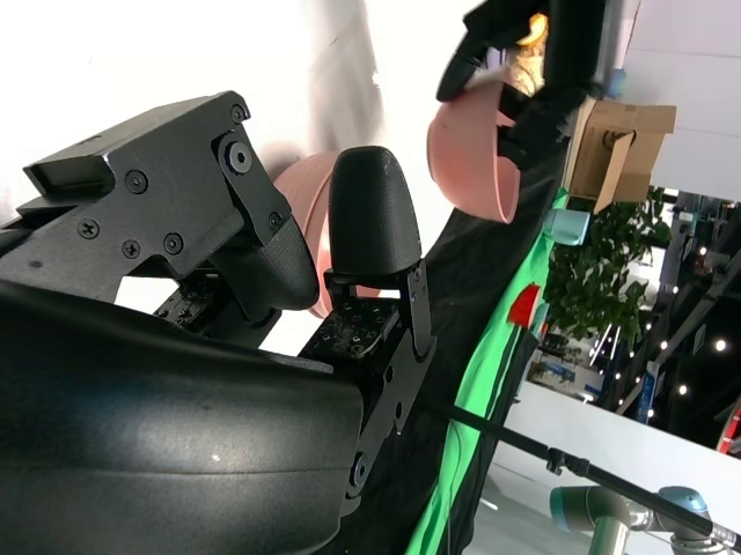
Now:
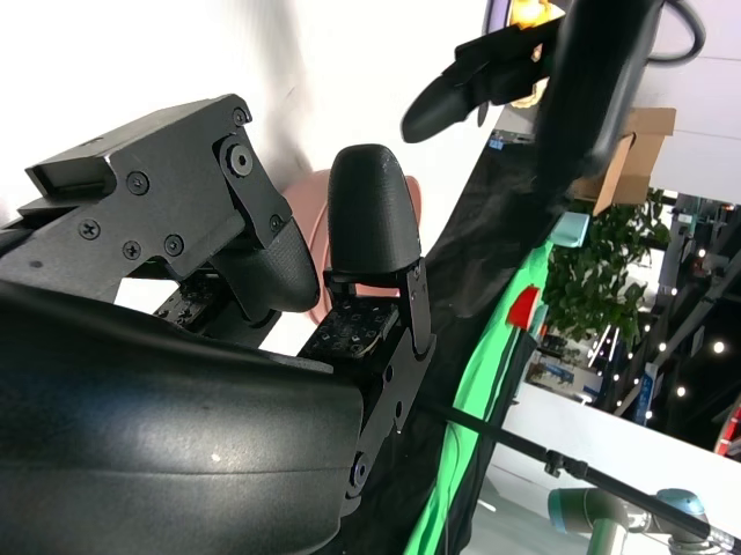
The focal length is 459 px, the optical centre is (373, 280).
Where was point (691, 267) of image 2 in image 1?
[693, 265]
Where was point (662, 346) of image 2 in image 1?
[664, 344]
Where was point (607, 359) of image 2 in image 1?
[608, 357]
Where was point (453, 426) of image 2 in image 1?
[455, 424]
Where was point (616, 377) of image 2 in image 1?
[618, 376]
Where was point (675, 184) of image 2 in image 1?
[676, 182]
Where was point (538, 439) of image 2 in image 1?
[540, 438]
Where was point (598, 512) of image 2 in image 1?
[600, 510]
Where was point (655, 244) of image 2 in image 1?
[656, 242]
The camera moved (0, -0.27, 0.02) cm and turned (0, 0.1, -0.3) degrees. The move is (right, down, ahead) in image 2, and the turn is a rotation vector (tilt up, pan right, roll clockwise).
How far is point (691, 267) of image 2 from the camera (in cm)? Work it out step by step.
Match in image 1: (693, 265)
Lens distortion: small
Corrected for the turn = (693, 265) rotated by (0, -0.1, 0.3) degrees = (692, 267)
Disparity in x = 692 - 691 = 1 px, too small to triangulate
Depth: about 472.6 cm
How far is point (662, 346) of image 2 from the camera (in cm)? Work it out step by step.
Match in image 1: (664, 344)
Lens distortion: small
Corrected for the turn = (664, 344) rotated by (0, -0.1, 0.3) degrees = (663, 345)
Disparity in x = 663 - 662 = 1 px, too small to triangulate
Depth: about 503.6 cm
